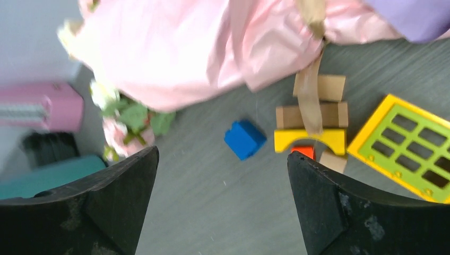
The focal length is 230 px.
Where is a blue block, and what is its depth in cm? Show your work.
Pixel: (244, 138)
Edge pixels: (232, 150), (254, 127)
Apparent span = sqrt((254 - 232)**2 + (150 - 127)**2) = 32 px
Physical span ~ 4.2 cm
Distance = focal length * physical span / apparent span = 230 * 4.2 / 32 = 30.2 cm
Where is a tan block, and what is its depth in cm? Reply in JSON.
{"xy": [333, 161], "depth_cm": 23.9}
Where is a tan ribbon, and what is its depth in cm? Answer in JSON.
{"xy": [311, 15], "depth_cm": 20.7}
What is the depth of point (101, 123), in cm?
51.7
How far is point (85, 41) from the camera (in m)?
0.286
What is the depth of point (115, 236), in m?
0.093
